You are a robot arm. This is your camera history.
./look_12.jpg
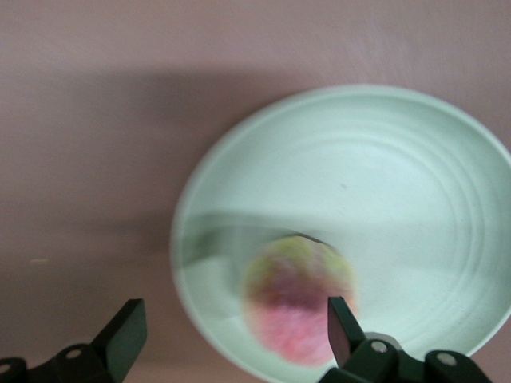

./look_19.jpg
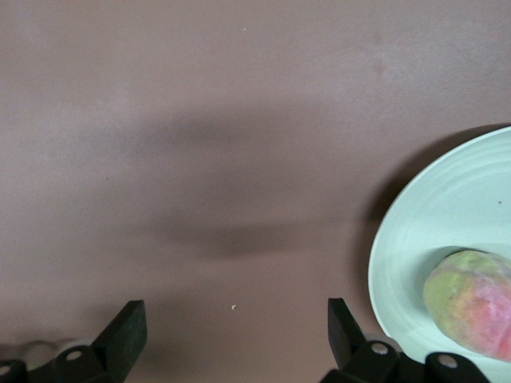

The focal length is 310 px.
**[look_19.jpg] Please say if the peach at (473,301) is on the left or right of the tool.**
Right.

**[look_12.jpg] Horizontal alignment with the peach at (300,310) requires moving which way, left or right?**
I'm going with right.

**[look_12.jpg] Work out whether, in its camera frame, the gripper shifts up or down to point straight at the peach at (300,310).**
Down, in the image.

